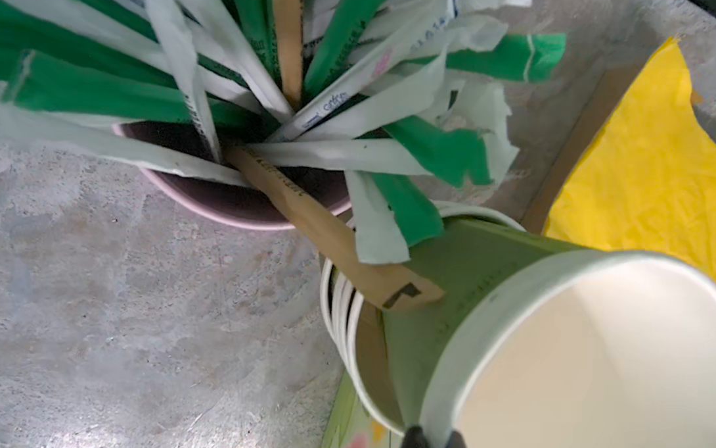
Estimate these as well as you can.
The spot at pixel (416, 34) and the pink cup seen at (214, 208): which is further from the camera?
the pink cup seen at (214, 208)
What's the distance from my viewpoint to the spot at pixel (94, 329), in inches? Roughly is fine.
12 inches
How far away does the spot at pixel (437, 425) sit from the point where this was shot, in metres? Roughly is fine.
0.09 metres
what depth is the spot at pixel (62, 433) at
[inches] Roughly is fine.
12 inches
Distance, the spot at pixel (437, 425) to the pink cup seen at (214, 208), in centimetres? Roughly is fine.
11 centimetres
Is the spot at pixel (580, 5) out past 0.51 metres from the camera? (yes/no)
no
